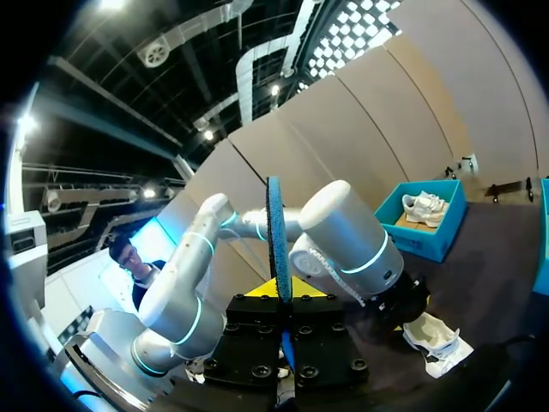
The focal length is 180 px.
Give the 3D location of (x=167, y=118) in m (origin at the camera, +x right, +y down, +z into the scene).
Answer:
(-3.600, -2.821, 4.064)

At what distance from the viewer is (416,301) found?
234 mm

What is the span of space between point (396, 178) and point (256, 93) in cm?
537.4

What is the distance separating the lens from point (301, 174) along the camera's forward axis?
5.868 ft

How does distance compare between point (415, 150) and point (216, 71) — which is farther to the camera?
point (216, 71)

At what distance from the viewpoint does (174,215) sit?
1760 mm

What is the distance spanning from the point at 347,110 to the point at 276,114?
2.588 feet

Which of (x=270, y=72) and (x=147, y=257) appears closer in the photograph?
(x=147, y=257)

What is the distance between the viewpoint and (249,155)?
159.3 cm

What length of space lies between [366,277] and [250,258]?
1.889 m

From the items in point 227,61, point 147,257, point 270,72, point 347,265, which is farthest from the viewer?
point 270,72

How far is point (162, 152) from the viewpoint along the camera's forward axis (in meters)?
4.494

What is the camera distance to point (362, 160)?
1.856 m

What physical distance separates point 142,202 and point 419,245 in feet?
22.087

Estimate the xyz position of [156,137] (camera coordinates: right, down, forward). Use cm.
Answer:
(-405.8, -229.0, 422.3)

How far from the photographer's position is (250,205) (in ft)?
5.685

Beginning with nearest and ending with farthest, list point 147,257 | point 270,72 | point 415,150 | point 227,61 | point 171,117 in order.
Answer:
point 147,257 → point 415,150 → point 227,61 → point 171,117 → point 270,72

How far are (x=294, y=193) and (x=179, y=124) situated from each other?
5398 millimetres

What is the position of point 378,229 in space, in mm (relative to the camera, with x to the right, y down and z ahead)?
(134, 27, 237)

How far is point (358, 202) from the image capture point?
231 millimetres

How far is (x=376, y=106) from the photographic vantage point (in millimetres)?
1605

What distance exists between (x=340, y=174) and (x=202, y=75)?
183.42 inches

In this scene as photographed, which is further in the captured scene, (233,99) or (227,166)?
(233,99)
